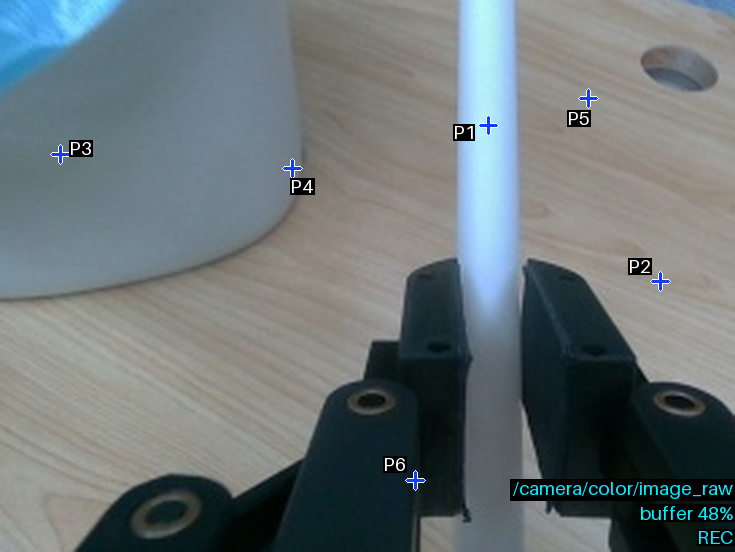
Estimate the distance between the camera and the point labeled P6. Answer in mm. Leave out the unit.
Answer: 62
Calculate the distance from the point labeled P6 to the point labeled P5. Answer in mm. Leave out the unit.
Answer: 336
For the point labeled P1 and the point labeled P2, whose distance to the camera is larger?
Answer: point labeled P2
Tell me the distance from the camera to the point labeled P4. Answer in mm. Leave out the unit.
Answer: 280
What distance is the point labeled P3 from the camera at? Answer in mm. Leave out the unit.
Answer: 206
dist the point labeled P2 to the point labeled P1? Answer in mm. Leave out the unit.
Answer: 197
